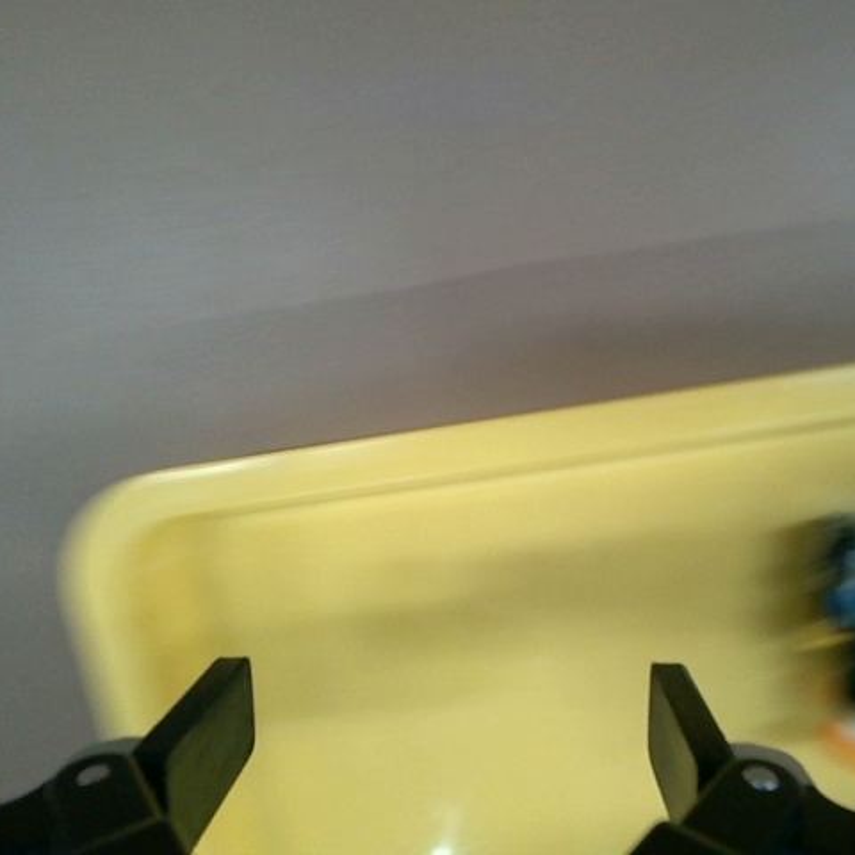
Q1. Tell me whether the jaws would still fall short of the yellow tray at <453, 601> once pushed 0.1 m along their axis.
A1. no

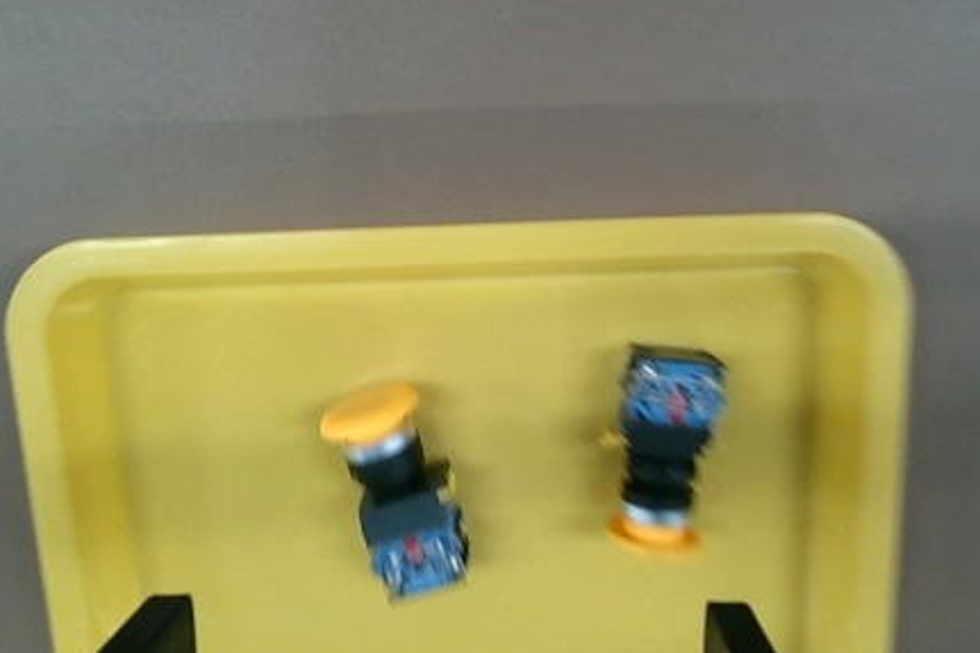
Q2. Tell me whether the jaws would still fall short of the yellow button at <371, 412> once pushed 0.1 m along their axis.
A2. yes

